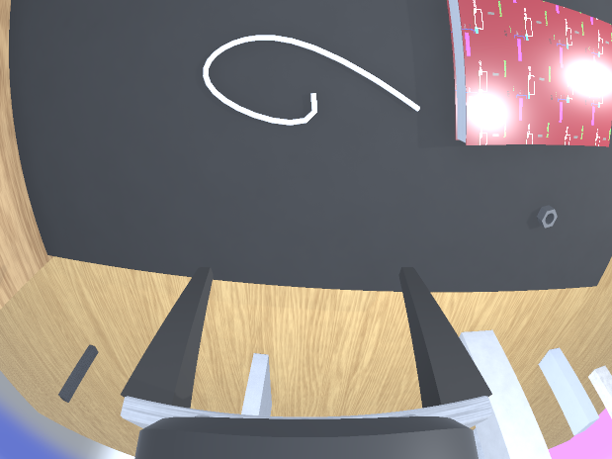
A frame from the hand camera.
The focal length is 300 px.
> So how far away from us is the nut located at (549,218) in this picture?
Approximately 31.7 cm.
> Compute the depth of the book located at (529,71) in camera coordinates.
Approximately 21.8 cm.
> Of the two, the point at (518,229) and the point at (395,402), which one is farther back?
The point at (395,402).
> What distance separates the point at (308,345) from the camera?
Approximately 137.0 cm.
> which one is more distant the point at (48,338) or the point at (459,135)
The point at (48,338).
